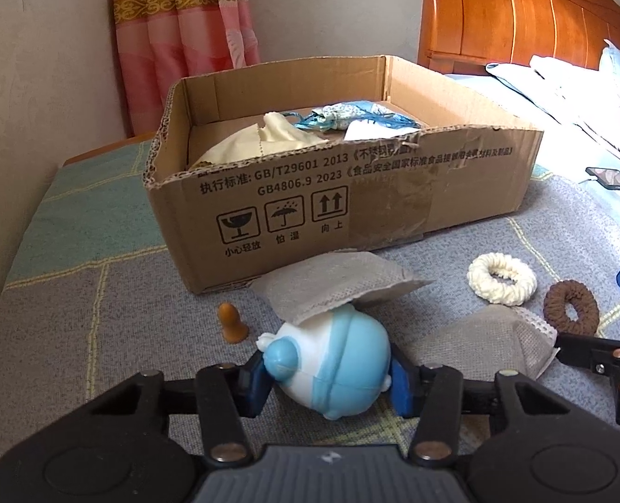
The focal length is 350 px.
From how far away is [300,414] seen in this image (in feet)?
0.47

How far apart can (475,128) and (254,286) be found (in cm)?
15.7

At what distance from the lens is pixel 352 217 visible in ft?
0.63

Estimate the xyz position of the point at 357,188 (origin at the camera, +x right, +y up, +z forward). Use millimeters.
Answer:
(25, 33, 180)

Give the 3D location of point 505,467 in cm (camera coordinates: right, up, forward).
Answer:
(3.5, -3.9, 4.7)

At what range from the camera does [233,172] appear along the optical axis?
15.1 cm

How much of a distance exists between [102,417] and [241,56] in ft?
2.76

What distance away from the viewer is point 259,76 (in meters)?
0.35

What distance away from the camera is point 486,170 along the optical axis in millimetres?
199

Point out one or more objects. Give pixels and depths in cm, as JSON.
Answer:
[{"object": "bed", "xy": [102, 300], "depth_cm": 19.5}, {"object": "toy", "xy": [335, 370], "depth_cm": 11.6}, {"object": "box", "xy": [335, 197], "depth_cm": 17.9}, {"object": "grey pouch", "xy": [335, 281], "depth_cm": 15.2}]

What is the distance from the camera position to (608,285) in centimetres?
18.7

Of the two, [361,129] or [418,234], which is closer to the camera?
[418,234]

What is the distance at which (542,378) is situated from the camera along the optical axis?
144 mm

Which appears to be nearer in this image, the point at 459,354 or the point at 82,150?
the point at 459,354

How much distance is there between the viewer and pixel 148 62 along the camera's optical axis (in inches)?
24.19

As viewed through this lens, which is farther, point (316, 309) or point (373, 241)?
point (373, 241)

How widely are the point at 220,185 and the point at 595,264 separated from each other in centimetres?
26.9

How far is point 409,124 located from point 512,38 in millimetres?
1160
